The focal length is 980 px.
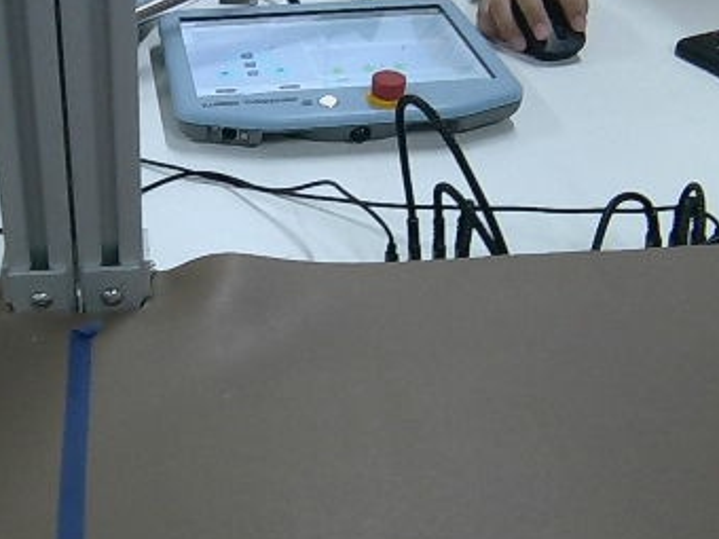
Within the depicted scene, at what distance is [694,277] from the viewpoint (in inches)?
20.69

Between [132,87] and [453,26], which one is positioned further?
[453,26]

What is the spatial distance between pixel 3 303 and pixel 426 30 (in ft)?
1.937

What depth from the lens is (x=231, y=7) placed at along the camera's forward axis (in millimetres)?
990

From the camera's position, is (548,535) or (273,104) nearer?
(548,535)

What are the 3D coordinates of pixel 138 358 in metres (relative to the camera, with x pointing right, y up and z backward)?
(-0.099, -0.040, -0.434)

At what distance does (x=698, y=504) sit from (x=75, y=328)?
0.899ft

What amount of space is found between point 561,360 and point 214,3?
66.8 cm

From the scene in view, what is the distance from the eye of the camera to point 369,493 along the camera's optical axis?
39.0 centimetres

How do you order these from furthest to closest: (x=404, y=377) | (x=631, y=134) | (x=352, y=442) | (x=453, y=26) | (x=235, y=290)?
(x=453, y=26)
(x=631, y=134)
(x=235, y=290)
(x=404, y=377)
(x=352, y=442)

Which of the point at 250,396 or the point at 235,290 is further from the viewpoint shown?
the point at 235,290

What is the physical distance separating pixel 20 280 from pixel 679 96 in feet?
2.269

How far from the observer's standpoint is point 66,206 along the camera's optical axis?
1.368ft

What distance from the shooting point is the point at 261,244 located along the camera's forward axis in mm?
689

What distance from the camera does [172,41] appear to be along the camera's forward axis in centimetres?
86.7

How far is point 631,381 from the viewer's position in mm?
457

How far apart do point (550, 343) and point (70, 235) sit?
0.229 meters

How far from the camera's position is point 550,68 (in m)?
0.958

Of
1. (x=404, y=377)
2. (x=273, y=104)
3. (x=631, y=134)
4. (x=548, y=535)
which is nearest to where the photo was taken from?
(x=548, y=535)

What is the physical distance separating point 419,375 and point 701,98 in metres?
0.600

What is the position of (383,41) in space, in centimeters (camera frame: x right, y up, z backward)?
(2.2, 21.3, -90.7)

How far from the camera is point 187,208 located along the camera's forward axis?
71.3 centimetres

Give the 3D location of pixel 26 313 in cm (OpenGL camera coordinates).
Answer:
(-15.6, -2.1, -44.7)
